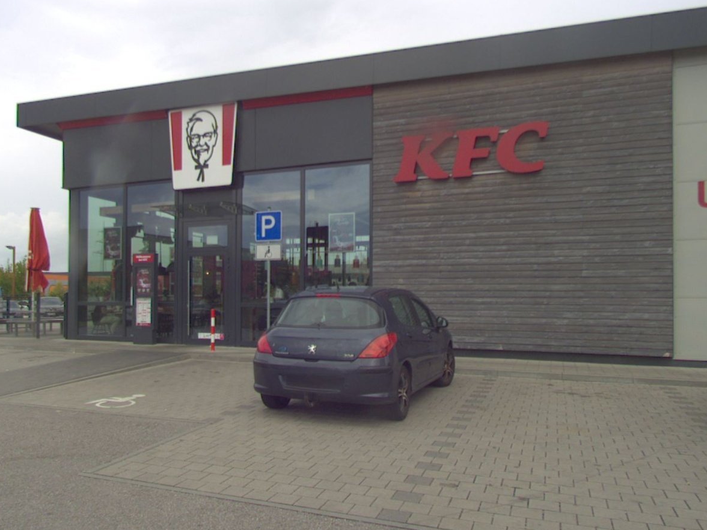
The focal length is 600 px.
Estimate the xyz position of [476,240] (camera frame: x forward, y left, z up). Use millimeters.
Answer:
(12324, -2388, 464)

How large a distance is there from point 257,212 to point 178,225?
3197 millimetres

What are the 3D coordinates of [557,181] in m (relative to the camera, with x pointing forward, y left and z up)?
(11.99, -3.77, 1.51)

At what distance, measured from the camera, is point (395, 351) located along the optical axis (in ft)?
21.0

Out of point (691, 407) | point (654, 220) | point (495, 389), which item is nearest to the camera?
point (691, 407)

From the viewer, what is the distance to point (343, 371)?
6377mm

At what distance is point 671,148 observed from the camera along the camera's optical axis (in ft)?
37.5

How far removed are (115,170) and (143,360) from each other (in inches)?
235

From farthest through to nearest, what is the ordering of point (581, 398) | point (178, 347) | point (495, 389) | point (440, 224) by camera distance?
1. point (178, 347)
2. point (440, 224)
3. point (495, 389)
4. point (581, 398)

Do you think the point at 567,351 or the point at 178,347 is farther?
the point at 178,347

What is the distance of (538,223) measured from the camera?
1201 cm

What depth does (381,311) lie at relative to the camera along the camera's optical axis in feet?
21.4

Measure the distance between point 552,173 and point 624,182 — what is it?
1213 millimetres

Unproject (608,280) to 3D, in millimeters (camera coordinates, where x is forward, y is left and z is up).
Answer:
(11626, -4583, -290)

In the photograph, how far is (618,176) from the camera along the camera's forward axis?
11.7 meters

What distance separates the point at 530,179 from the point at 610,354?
11.3ft

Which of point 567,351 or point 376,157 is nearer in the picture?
point 567,351

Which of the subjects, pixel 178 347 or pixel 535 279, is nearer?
pixel 535 279

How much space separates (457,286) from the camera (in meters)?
12.4

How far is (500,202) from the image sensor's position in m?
12.2

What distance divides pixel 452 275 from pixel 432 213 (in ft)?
4.26

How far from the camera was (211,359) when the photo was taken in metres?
12.1

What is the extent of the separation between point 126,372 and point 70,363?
5.40ft
